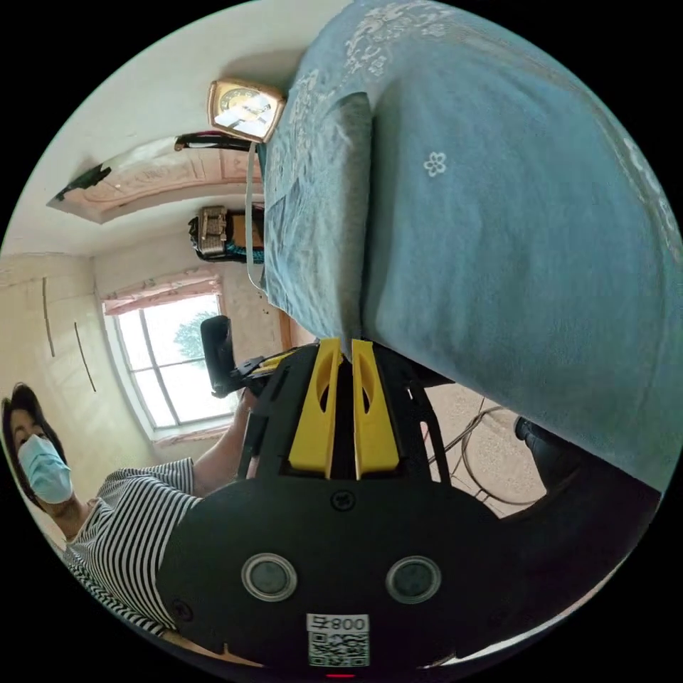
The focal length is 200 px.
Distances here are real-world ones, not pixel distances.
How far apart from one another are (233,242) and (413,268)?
344.2 cm

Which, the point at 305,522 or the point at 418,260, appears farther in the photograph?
the point at 418,260

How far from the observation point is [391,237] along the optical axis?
0.604 feet

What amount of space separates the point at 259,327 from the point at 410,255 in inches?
177.49

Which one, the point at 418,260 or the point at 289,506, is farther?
the point at 418,260

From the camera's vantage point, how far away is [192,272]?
9.952ft

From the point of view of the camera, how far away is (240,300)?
380.3 centimetres

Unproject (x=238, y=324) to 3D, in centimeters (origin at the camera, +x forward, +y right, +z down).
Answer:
(393.1, -230.4, -48.7)

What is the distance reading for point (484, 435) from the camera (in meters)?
0.695

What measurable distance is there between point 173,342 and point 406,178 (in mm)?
4994

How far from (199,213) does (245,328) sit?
249.5cm

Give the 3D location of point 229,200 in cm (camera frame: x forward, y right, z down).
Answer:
(210.4, -166.3, -210.3)

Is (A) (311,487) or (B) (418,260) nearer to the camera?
(A) (311,487)

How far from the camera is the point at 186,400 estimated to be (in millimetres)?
3884

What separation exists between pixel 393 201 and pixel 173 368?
17.174ft

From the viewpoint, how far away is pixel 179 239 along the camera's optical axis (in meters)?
2.662

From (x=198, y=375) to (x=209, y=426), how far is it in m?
1.343

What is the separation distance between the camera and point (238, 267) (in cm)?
356.3

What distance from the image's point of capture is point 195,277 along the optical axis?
10.163 ft

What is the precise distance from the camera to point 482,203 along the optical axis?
0.098m

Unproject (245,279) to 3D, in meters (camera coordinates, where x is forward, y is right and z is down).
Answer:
(3.702, -2.085, -1.396)
